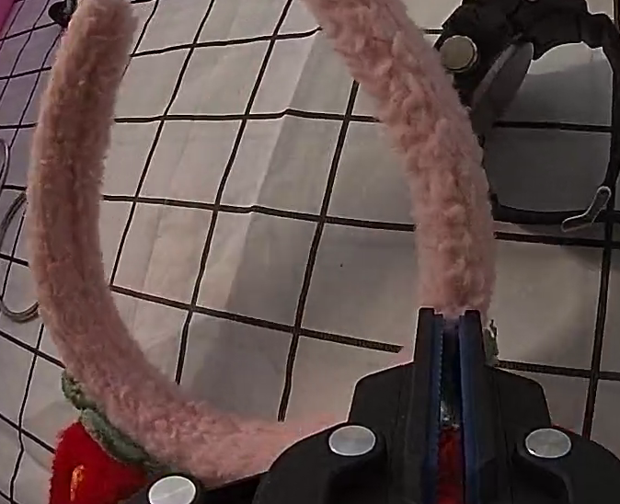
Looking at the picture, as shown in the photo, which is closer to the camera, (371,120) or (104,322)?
(104,322)

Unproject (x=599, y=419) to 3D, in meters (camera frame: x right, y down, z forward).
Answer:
(0.078, 0.049, 0.139)

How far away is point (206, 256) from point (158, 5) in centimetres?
16.3

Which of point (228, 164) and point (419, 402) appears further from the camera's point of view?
point (228, 164)

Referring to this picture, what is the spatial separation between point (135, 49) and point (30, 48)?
0.131 metres

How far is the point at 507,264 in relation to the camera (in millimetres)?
164

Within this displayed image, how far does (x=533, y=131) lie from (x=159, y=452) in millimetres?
150

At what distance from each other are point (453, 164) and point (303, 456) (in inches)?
2.83

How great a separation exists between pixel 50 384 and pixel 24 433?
0.107ft

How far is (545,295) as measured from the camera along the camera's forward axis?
0.512 feet

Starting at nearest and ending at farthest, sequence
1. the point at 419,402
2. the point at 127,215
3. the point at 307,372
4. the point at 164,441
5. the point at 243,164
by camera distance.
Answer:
the point at 419,402, the point at 164,441, the point at 307,372, the point at 243,164, the point at 127,215

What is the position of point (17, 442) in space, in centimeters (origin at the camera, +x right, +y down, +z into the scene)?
(-15.0, 9.5, 24.3)

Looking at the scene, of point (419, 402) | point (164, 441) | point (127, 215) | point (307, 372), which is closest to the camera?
point (419, 402)

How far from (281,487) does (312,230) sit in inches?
5.15

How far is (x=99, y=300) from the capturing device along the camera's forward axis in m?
0.151

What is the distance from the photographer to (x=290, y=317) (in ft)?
0.632

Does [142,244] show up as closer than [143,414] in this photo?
No

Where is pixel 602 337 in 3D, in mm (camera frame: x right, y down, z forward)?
(82, 26, 145)

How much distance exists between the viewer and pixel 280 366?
0.189m

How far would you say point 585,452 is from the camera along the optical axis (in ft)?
0.234

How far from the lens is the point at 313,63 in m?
0.218

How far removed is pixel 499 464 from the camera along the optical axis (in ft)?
0.249

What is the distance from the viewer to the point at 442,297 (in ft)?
0.410
